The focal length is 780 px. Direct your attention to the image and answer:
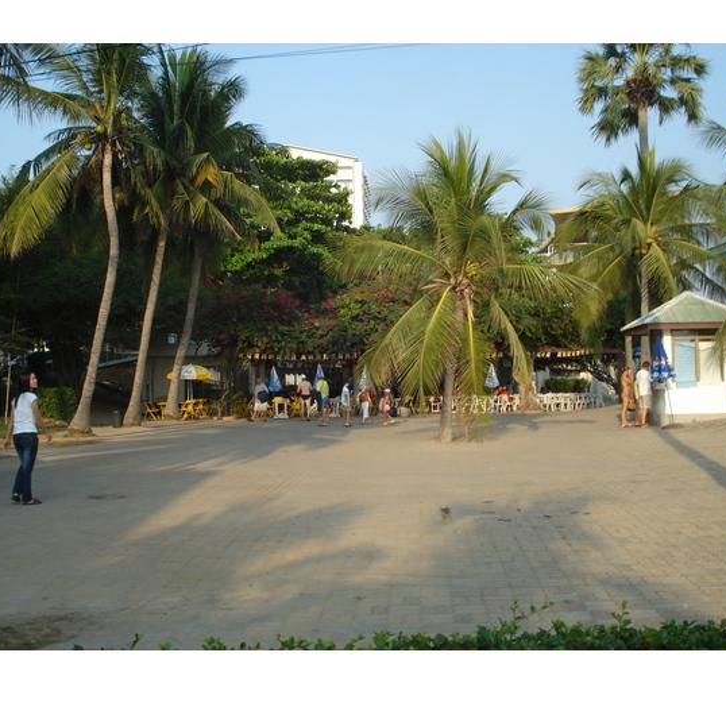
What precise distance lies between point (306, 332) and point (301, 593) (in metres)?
24.4

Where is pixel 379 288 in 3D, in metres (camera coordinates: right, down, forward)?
(0.67, -2.99, 31.01)

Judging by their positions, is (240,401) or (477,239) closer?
(477,239)

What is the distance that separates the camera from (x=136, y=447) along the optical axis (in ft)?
61.2

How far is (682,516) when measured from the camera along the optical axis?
8954 millimetres

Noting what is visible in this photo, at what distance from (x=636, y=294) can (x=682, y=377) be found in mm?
8350

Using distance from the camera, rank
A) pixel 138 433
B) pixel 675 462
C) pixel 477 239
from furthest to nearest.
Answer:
pixel 138 433
pixel 477 239
pixel 675 462

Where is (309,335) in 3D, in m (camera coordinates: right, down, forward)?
(-2.09, -1.09, 30.47)

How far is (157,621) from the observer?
569 centimetres

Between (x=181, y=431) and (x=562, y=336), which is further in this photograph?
(x=562, y=336)

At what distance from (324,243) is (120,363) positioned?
1287 centimetres

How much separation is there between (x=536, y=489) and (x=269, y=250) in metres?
31.7

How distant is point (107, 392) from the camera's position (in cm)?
3941

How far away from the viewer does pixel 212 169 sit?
24.8 metres

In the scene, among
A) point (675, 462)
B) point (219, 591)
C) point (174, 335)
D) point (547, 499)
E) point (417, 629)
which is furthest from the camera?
point (174, 335)

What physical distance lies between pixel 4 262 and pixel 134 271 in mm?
6888

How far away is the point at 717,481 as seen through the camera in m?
11.3

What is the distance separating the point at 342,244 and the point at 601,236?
1223 cm

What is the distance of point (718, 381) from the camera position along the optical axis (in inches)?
811

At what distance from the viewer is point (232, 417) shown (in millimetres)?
31169

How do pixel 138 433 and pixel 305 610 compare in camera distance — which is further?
pixel 138 433

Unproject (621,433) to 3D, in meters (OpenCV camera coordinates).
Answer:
(6.42, 1.76, 19.50)

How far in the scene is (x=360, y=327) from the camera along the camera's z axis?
98.4 ft
